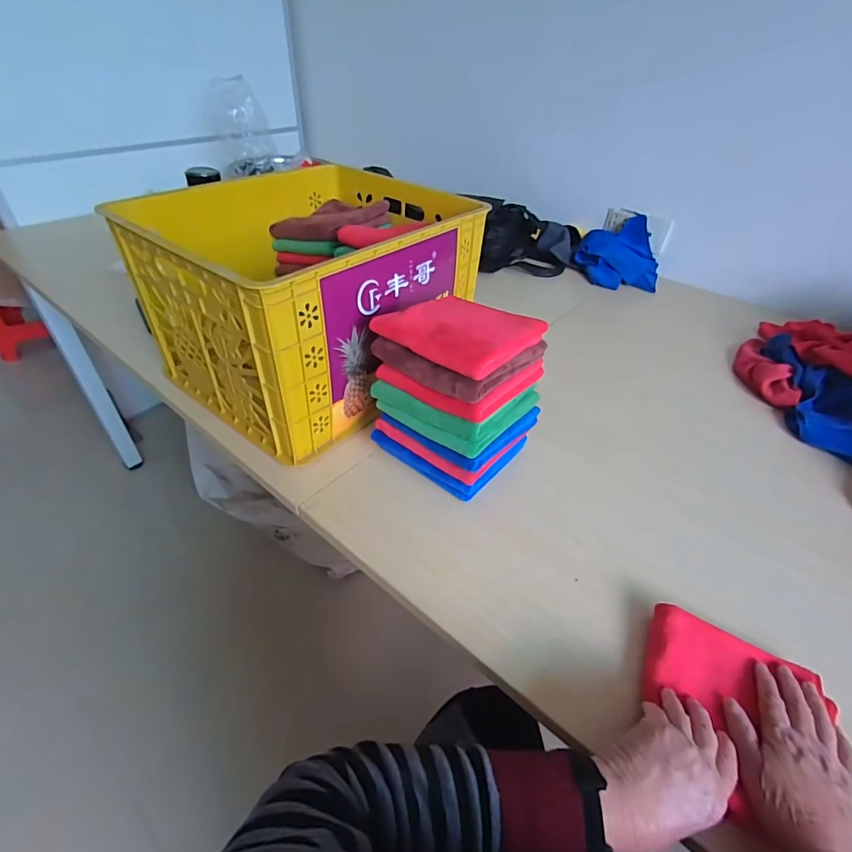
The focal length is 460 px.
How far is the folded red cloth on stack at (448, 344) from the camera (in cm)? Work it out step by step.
Opposite edges: (370, 322), (547, 330)
True size ≈ 22.6 cm
Size in the image = √((547 - 370)² + (330 - 322)²) = 177 px
Distance from the camera = focal length · true size / size in the image = 460 · 22.6 / 177 = 58.7 cm
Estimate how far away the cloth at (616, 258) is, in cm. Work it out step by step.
Opposite edges: (573, 262), (657, 262)
True size ≈ 24.4 cm
Size in the image = 657 - 573 = 84 px
Distance from the camera = focal length · true size / size in the image = 460 · 24.4 / 84 = 133.6 cm
